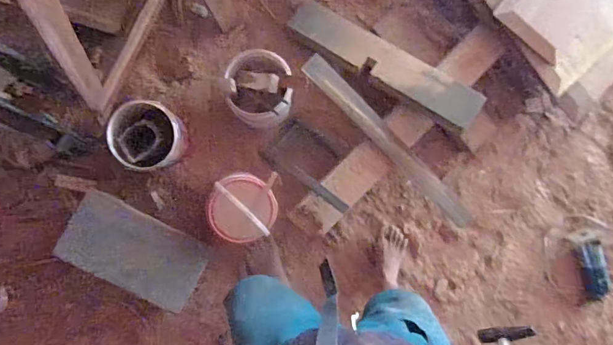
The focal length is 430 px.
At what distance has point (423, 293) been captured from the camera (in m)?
1.34

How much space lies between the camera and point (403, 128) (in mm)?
1240

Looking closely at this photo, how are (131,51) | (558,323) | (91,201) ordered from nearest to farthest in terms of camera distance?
(131,51)
(91,201)
(558,323)

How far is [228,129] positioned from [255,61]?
0.853 feet

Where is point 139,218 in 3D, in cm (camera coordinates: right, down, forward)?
(-44.8, 12.2, 114.1)

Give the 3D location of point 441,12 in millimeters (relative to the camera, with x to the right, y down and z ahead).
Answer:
(393, -465, 1287)

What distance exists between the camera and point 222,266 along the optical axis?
1253mm

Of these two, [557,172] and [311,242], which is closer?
[311,242]

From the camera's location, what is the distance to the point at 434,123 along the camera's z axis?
1226 millimetres

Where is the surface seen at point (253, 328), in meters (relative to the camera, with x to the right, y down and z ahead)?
(-0.088, 0.257, 0.705)

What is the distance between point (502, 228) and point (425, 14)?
69.9 centimetres

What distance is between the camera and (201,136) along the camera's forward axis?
4.217 feet

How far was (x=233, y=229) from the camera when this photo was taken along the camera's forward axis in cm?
108.2

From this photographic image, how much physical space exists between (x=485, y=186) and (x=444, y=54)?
0.44 meters

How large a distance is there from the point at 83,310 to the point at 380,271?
33.67 inches

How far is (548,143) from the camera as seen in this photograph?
4.527ft

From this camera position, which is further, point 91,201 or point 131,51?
point 91,201

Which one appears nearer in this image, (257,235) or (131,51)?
(131,51)

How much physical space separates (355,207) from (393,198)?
12.6 cm

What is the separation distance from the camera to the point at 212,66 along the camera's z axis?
4.153 feet

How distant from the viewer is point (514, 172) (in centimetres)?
138.6

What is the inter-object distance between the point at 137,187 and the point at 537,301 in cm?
127.3

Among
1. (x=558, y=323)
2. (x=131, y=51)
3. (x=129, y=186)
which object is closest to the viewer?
(x=131, y=51)
